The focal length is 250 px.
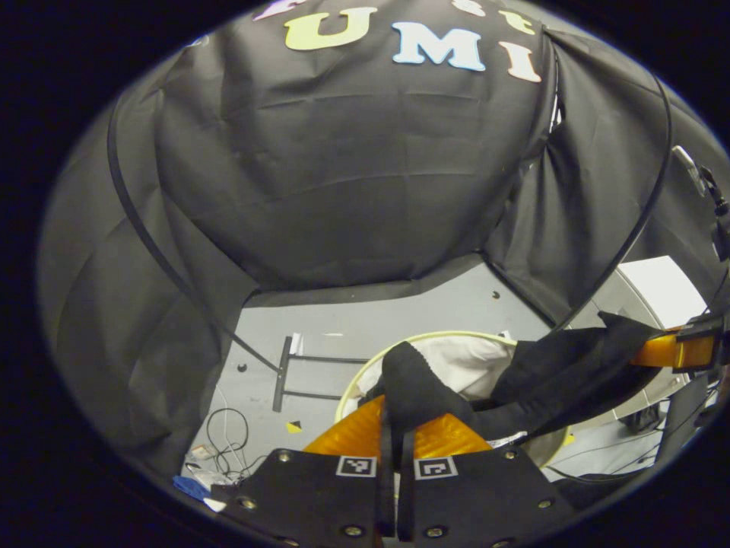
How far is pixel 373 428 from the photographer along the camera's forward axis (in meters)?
0.10

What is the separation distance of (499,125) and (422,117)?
238mm

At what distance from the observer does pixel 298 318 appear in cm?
88.0

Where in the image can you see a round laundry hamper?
(365, 371)

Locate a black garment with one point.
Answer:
(557,369)

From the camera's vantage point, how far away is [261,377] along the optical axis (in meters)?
0.71

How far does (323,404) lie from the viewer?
0.64m

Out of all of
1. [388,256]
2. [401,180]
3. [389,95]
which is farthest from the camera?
[388,256]

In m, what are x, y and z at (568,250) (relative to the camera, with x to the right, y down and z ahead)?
(0.820, -0.118, 0.729)

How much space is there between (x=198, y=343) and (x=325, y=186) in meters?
0.71

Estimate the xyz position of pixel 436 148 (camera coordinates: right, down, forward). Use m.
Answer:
(0.182, -0.394, 0.561)

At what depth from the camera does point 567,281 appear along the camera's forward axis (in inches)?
30.11

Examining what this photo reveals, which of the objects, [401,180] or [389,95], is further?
[401,180]

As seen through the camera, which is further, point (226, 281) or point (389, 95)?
point (226, 281)

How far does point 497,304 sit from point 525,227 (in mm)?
362

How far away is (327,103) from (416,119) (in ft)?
0.79

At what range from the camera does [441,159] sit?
0.58 m

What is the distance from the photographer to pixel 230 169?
59.2 centimetres

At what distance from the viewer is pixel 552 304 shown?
2.595ft
